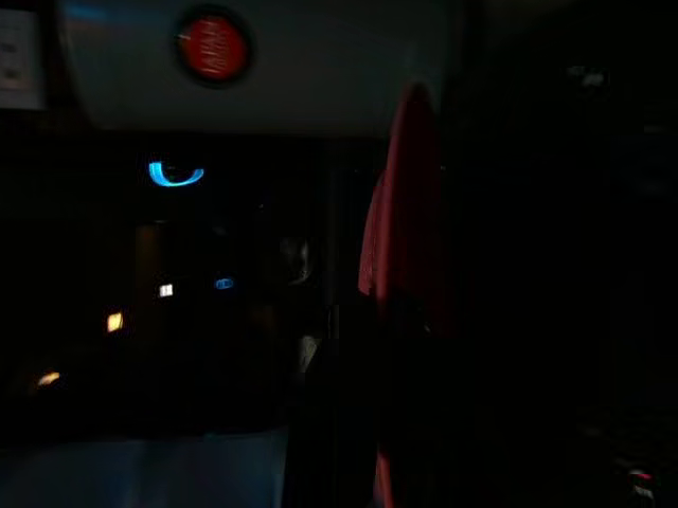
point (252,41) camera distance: 270 mm
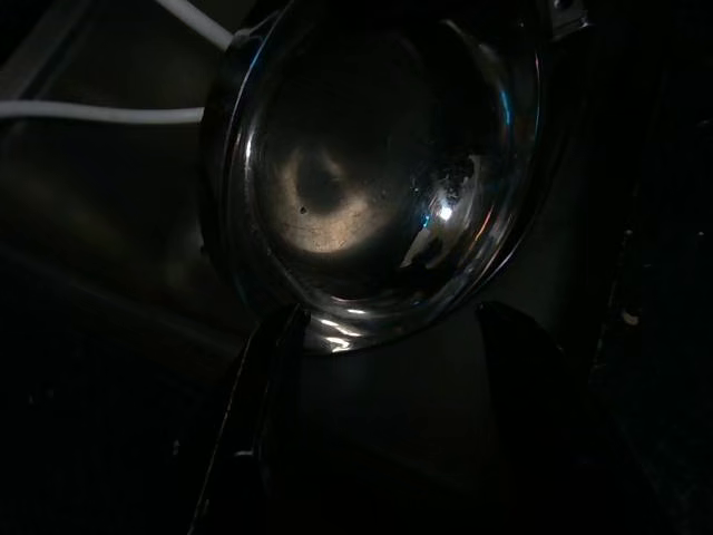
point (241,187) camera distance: 150 mm
